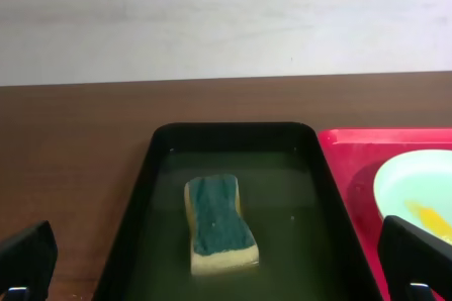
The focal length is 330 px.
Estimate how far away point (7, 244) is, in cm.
7.6
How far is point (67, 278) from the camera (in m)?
0.270
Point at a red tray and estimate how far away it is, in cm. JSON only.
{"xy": [358, 148], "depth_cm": 41.2}
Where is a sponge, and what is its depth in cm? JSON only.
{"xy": [223, 244], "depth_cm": 25.8}
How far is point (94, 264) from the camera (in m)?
0.281
